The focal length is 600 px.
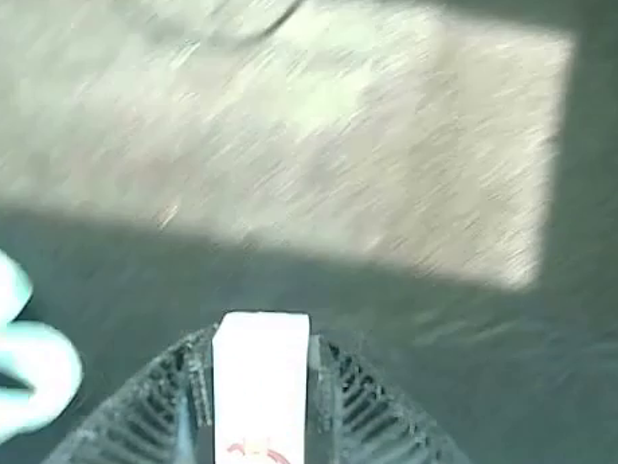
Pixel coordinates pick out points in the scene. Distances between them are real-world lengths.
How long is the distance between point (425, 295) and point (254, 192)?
9.3 centimetres

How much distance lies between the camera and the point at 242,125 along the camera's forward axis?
28.1 cm

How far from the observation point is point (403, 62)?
0.29 meters

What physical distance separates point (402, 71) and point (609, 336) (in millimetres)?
160

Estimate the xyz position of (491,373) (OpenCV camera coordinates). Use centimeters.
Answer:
(8.7, 6.7, 28.6)

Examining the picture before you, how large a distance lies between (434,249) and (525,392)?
0.266ft

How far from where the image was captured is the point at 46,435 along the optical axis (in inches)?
10.52

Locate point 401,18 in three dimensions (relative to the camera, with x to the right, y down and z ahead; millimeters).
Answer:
(43, -99, 289)

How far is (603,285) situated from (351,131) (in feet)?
0.47

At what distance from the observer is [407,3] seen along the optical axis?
0.950 feet

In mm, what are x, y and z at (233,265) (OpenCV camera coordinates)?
(-35, 16, 278)

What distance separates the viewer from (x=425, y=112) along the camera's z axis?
28.8 centimetres

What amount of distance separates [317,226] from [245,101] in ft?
0.22

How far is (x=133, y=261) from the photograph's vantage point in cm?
27.5

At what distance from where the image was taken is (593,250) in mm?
292

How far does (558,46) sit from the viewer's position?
295mm

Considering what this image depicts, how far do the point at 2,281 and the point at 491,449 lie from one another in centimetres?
23.7

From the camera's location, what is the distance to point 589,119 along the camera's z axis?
29.5 cm
